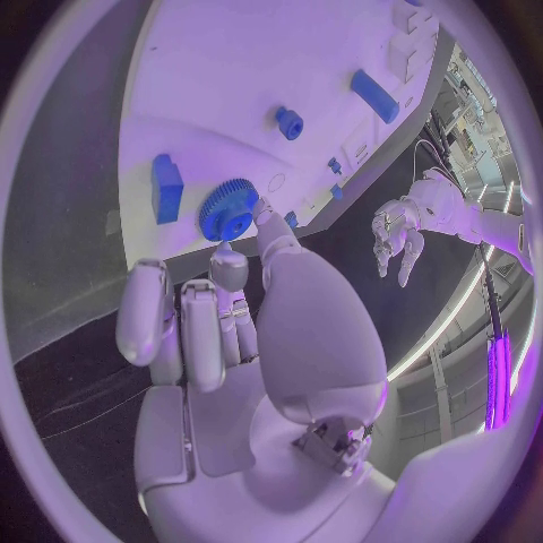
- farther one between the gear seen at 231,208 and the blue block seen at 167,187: gear
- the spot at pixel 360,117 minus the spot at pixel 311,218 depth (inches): -10.1
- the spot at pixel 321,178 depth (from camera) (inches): 8.6
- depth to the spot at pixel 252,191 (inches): 5.0
